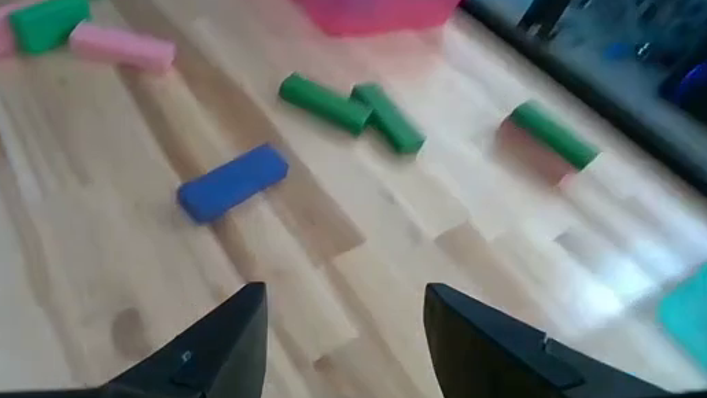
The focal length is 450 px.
<question>Which of the green block at pixel (x=45, y=22) or the blue block at pixel (x=213, y=194) could be slid right, as the camera sees it, without getting any closer to the other?</question>
<answer>the blue block</answer>
<question>If you number the objects in this photo along a horizontal line so that the green block at pixel (x=45, y=22) gets a larger number than the blue block at pixel (x=213, y=194), do you start counting from the right or left?</question>
<answer>right</answer>
<question>With scissors working up from the picture's bottom, which of the pink block at pixel (x=100, y=44) or the blue block at pixel (x=213, y=194) do they reach first?</question>
<answer>the blue block</answer>
